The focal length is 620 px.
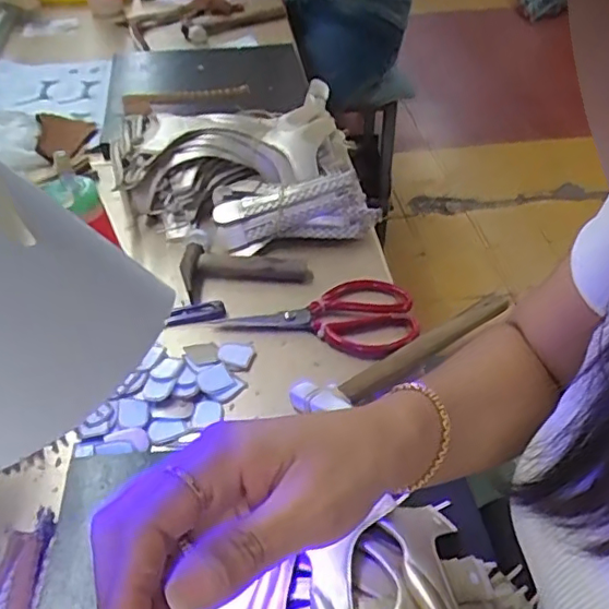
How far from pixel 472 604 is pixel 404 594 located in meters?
0.05

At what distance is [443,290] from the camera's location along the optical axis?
65.83 inches

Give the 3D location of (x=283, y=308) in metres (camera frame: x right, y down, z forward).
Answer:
(-0.021, 0.004, 0.620)

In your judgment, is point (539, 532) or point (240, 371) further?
point (240, 371)

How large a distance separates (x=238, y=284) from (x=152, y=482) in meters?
0.44

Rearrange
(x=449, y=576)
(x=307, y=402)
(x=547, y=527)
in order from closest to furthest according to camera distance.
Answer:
1. (x=547, y=527)
2. (x=449, y=576)
3. (x=307, y=402)

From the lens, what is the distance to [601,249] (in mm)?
318

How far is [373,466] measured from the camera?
0.789ft

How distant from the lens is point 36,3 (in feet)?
3.73

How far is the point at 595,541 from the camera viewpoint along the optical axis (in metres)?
0.25

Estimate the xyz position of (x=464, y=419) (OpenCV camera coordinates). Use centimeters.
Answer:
(8.7, 6.3, 33.7)

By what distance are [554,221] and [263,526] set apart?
6.291 feet

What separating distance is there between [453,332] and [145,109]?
1.617ft

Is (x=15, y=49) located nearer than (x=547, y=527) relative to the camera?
No

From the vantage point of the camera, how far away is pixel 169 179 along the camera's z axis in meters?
0.73

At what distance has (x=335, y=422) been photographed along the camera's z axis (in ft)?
0.83

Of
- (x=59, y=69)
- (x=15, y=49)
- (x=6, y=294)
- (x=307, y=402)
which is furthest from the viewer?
(x=15, y=49)

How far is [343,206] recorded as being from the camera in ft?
2.25

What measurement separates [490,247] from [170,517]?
178.0cm

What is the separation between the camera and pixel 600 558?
0.25 m

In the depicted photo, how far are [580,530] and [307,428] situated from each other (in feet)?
0.41

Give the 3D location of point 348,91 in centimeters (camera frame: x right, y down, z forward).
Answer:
(9.6, -46.2, 136.0)

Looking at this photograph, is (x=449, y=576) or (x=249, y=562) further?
(x=449, y=576)
